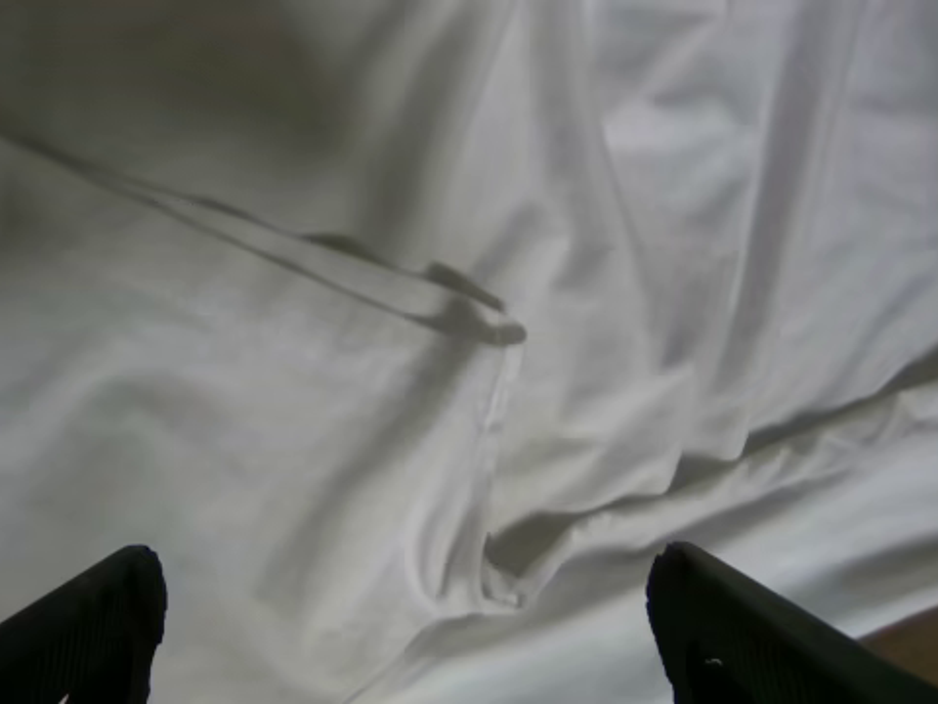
(1) Can you tell how far the white cloth near (714,175) is from the camera? Round it.
Solution: That's 23 cm.
(2) Across and up/down, how far is the white cloth near (714,175) from where the TCP is pointing? Round it.
Solution: I'd say 11 cm to the right and 3 cm up.
